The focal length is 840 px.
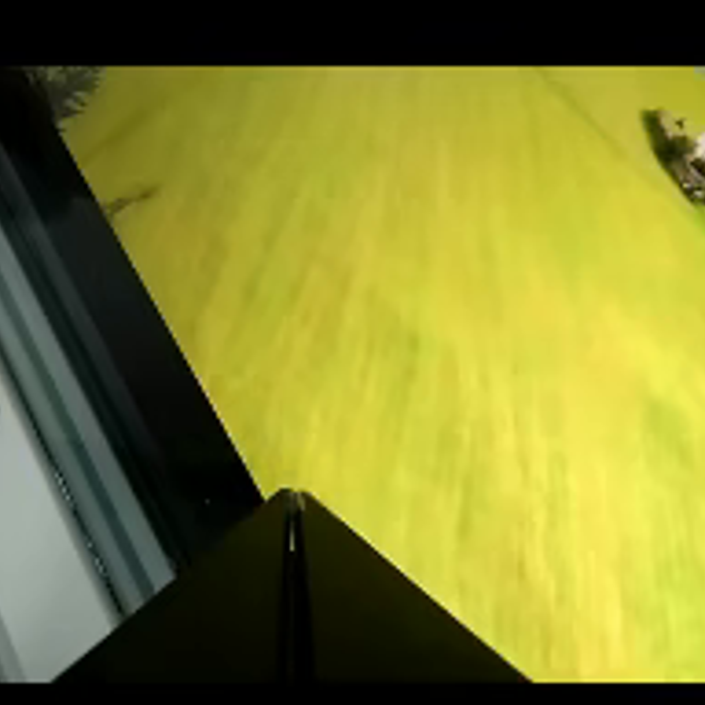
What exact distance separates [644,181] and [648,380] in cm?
11.3

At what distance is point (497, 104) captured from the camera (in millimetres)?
518

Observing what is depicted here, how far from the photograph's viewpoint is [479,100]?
522 mm

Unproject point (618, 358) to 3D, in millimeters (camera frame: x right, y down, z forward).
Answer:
(139, 3, 453)

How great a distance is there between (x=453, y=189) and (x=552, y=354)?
4.61 inches

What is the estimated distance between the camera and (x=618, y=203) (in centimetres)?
48.1

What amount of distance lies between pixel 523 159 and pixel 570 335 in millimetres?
111

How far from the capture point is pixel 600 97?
0.506 m

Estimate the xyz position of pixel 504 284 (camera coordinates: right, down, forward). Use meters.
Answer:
(0.084, -0.037, 0.479)

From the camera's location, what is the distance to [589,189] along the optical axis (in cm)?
48.8

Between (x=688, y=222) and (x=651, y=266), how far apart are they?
1.22 inches

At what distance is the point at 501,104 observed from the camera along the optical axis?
51.8cm

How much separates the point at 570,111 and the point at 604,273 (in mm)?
103

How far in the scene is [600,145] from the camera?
49.6cm

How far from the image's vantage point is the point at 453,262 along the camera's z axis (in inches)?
19.31

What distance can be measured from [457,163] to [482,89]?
5.0 centimetres

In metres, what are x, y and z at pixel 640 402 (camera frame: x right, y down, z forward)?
(0.147, 0.026, 0.444)

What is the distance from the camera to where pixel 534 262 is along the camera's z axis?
48.0 centimetres
